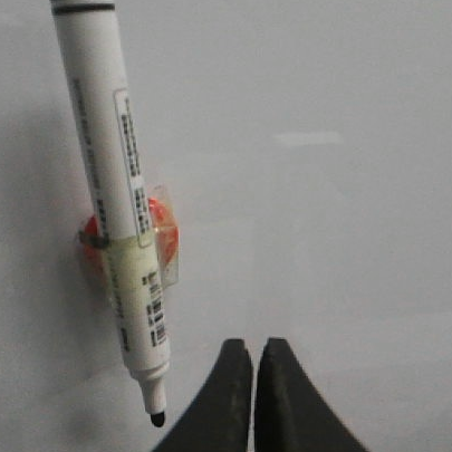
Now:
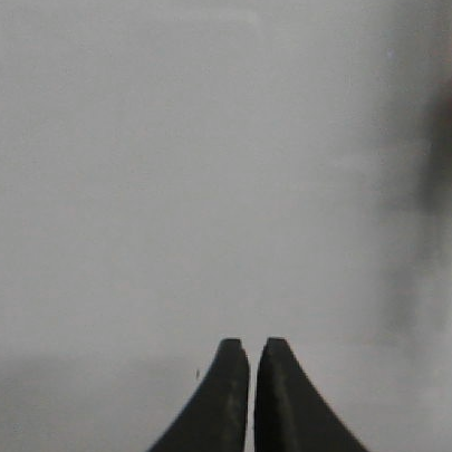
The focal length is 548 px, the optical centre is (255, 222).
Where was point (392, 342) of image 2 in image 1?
[92, 448]
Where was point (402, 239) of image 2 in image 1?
[77, 364]
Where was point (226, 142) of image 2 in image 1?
out of view
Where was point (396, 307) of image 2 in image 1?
[88, 419]
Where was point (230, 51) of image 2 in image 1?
out of view
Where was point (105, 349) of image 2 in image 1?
out of view
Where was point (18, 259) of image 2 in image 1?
out of view
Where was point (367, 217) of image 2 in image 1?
[38, 355]
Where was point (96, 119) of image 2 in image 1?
out of view
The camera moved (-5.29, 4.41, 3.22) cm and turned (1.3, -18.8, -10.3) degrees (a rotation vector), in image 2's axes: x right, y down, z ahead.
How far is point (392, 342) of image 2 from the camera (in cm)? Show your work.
Match in image 1: (92, 448)
Lens distortion: small
Corrected for the turn = (92, 448) rotated by (-1.3, 18.8, 10.3) degrees = (238, 435)
Parallax in x = 238 - 392 = -154 px
Pixels from centre = 238 - 255 = -17 px
Depth = (focal length * move right - pixels from centre * move ahead) / parallax = (548 * (-5.29) - (-17) * 3.22) / (-154) = (-2898.92 - (-54.74)) / (-154) = -2844.18 / (-154) = 18.5 cm
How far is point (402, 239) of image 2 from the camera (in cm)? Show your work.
Match in image 1: (77, 364)
Lens distortion: small
Corrected for the turn = (77, 364) rotated by (-1.3, 18.8, 10.3) degrees = (239, 352)
Parallax in x = 239 - 402 = -163 px
Pixels from centre = 239 - 255 = -16 px
Depth = (focal length * move right - pixels from centre * move ahead) / parallax = (548 * (-5.29) - (-16) * 3.22) / (-163) = (-2898.92 - (-51.52)) / (-163) = -2847.4 / (-163) = 17.5 cm
